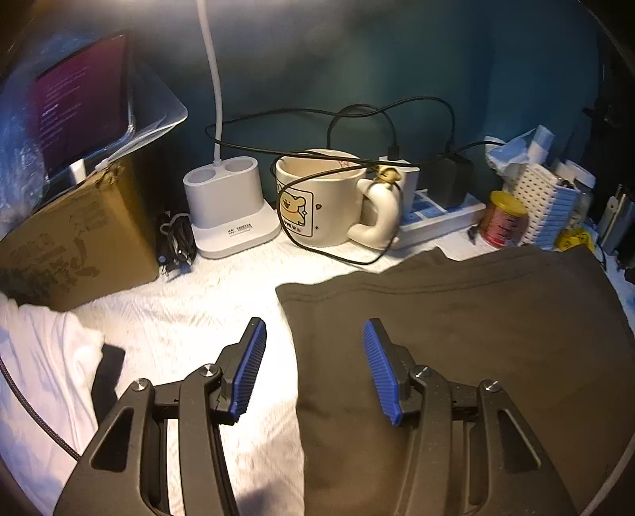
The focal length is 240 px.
Operator: From where this photo was taken, how far away is the point at column 252, row 252?
A) 146 centimetres
B) 46 centimetres
C) 26 centimetres
D) 82 centimetres
Robot: C
Operator: From where this photo was taken, how far away is the point at column 401, row 174?
A) 23 centimetres
B) 12 centimetres
C) 44 centimetres
Robot: A
Operator: From where this photo was taken, how far away is the point at column 294, row 432?
A) 8 centimetres
B) 5 centimetres
C) 13 centimetres
D) 4 centimetres
Robot: C
Operator: From where this photo was taken, how far away is the point at column 354, row 280?
A) 6 centimetres
B) 11 centimetres
C) 21 centimetres
Robot: C
